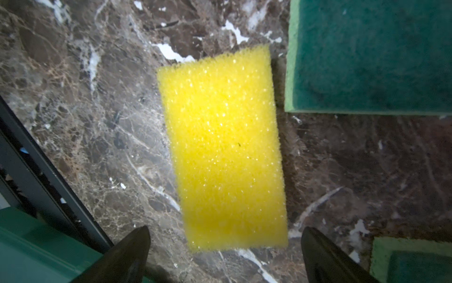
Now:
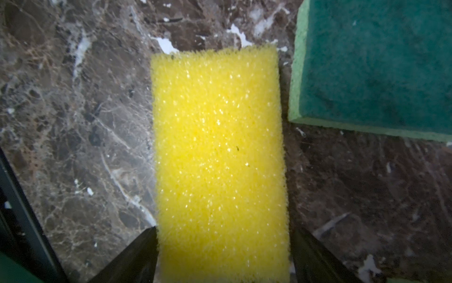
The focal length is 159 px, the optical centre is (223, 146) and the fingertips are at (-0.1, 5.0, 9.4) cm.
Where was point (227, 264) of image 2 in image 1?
[238, 235]
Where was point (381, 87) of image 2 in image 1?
[370, 74]
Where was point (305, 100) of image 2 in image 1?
[297, 95]
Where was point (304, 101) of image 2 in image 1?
[296, 96]
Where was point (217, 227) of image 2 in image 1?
[228, 208]
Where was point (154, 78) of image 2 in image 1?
[161, 90]
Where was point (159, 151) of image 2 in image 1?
[175, 152]
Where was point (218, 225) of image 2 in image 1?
[228, 206]
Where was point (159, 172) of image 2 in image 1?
[177, 169]
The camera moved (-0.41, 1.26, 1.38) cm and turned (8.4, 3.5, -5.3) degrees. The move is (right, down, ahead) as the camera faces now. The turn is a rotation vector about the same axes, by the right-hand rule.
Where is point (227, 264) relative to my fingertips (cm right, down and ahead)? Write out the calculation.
Match in image 1: (238, 235)
Lens distortion: small
Without the rotation = (238, 235) rotated by (-8.4, -3.5, 5.3) degrees = (219, 269)
Disparity in x = 219 − 227 = -8 px, too small to triangulate
Depth by eye ≈ 8.1 cm
Right of the camera ≈ 0.2 cm
Down from the camera ≈ 5.7 cm
Offset = (right, down, depth) − fingertips = (0.2, 5.7, 8.1) − (-0.1, 5.0, 9.4) = (0.3, 0.7, -1.3) cm
Between the fingers? yes
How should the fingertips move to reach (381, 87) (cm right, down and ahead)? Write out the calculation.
Match in image 1: (370, 74)
Lens distortion: small
Without the rotation = (370, 74) rotated by (-8.4, -3.5, 5.3) degrees = (351, 115)
Disparity in x = 351 − 381 = -30 px
Pixels from centre = 351 − 223 = 128 px
Depth = (focal length × move right − pixels from centre × move ahead) ÷ disparity = (159 × (-0.41) − 128 × 1.38) ÷ (-30) = (-65.19 − 176.64) ÷ (-30) = -241.83 ÷ (-30) = 8.1 cm
Right of the camera ≈ 8.1 cm
Down from the camera ≈ -2.8 cm
Offset = (right, down, depth) − fingertips = (8.1, -2.8, 8.1) − (-0.1, 5.0, 9.4) = (8.2, -7.8, -1.3) cm
Between the fingers? no
